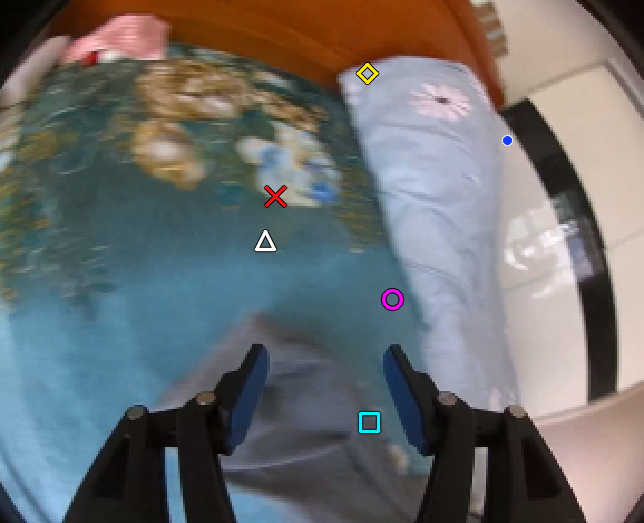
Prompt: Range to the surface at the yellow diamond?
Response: Roughly 22 inches

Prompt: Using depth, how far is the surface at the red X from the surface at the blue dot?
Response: Roughly 62 inches

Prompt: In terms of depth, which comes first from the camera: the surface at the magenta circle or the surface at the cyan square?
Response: The surface at the cyan square

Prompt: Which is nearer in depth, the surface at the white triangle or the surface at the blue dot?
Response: The surface at the white triangle

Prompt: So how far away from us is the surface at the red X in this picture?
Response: Roughly 13 inches

